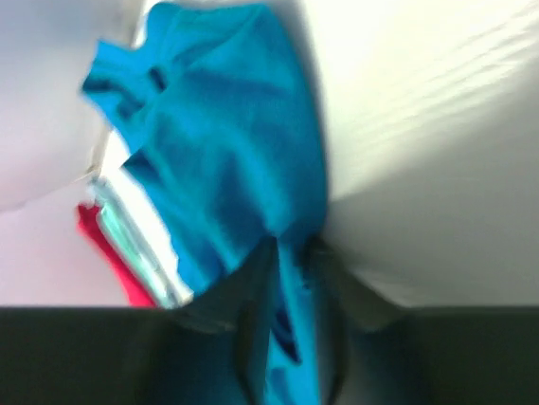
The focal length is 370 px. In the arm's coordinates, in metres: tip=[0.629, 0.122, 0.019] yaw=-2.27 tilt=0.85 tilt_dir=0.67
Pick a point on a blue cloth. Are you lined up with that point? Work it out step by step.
Blue cloth: at (227, 160)
Spot straight below the gripper: (302, 238)
Error right in the image ≈ -0.032 m
Error up in the image ≈ 0.027 m
Image right, in the arm's axes = (cos(yaw), sin(yaw)) = (cos(-2.27), sin(-2.27)) = (-0.644, -0.765)
Image up, in the arm's axes = (-sin(yaw), cos(yaw)) = (0.765, -0.644)
Move = error right * image right + error up * image up = -0.032 * (-0.644, -0.765) + 0.027 * (0.765, -0.644) = (0.041, 0.007) m
Goal = tip + move = (0.629, 0.122) + (0.041, 0.007) = (0.670, 0.129) m
Distance to move = sqrt(0.041^2 + 0.007^2) = 0.042 m
Lined up (within 0.02 m)? 0.042 >= 0.02, so no
